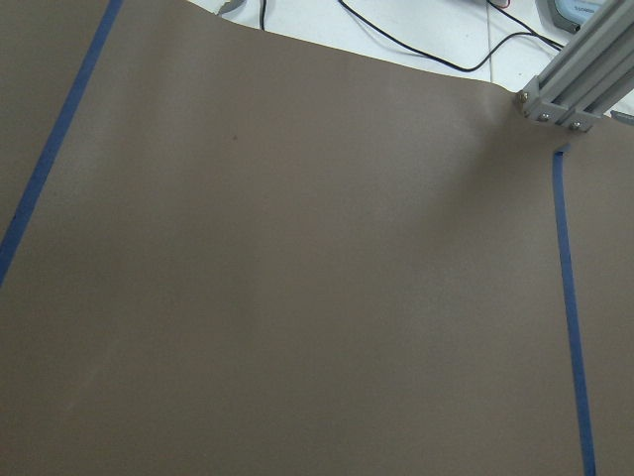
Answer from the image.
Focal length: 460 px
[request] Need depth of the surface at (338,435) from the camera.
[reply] 282 millimetres
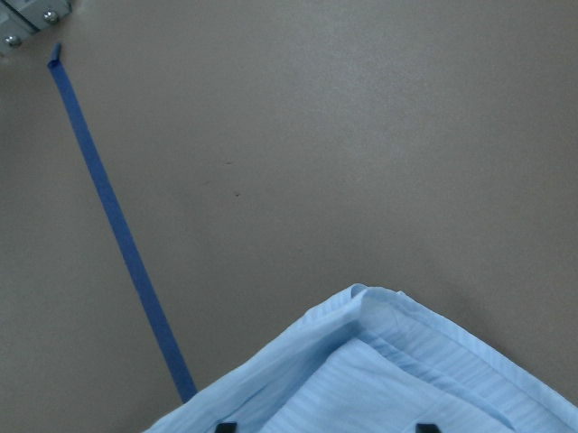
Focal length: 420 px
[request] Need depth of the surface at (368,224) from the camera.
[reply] 228 millimetres
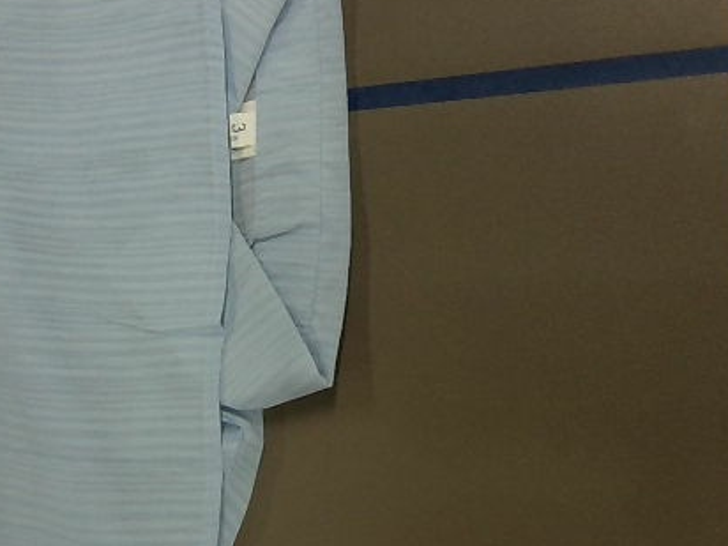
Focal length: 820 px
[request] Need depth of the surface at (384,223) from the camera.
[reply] 328 millimetres
